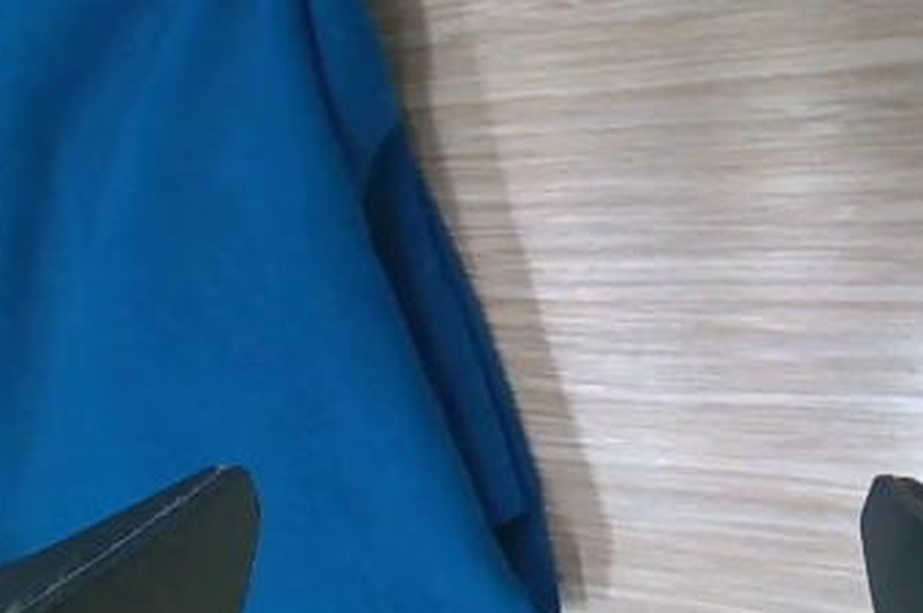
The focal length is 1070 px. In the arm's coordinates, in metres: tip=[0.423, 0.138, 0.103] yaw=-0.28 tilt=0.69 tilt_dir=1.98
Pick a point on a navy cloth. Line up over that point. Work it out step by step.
Navy cloth: at (82, 109)
Spot straight below the gripper: (750, 324)
Gap right in the image ~ -0.159 m
Gap up in the image ~ 0.036 m
Image right, in the arm's axes = (cos(yaw), sin(yaw)) = (cos(-0.28), sin(-0.28)) = (0.961, -0.276)
Image up, in the arm's axes = (-sin(yaw), cos(yaw)) = (0.276, 0.961)
Move = gap right * image right + gap up * image up = -0.159 * (0.961, -0.276) + 0.036 * (0.276, 0.961) = (-0.143, 0.078) m
Target = tip + move = (0.423, 0.138) + (-0.143, 0.078) = (0.280, 0.216) m
Distance to move = sqrt((-0.143)**2 + 0.078**2) = 0.163 m
Lined up before moving (within 0.02 m)? 0.163 >= 0.02, so no
